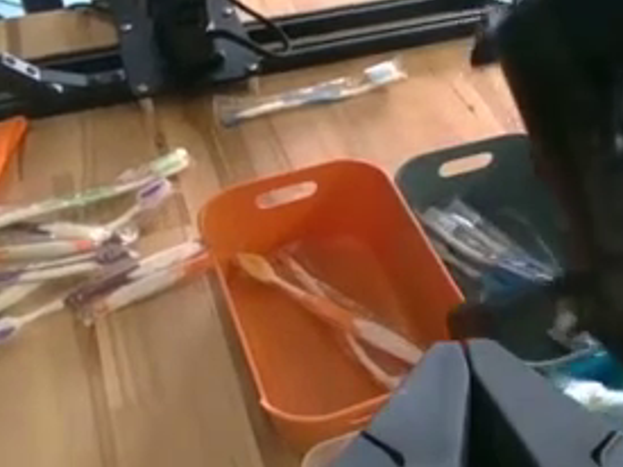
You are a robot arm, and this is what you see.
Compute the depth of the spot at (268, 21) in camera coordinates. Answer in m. 0.805
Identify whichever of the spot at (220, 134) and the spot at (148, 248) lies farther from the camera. spot at (220, 134)
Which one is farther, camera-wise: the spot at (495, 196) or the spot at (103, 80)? spot at (103, 80)
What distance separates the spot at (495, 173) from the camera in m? 0.607
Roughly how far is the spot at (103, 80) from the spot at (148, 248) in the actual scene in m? 0.211
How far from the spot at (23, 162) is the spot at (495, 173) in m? 0.419
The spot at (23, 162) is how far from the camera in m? 0.695
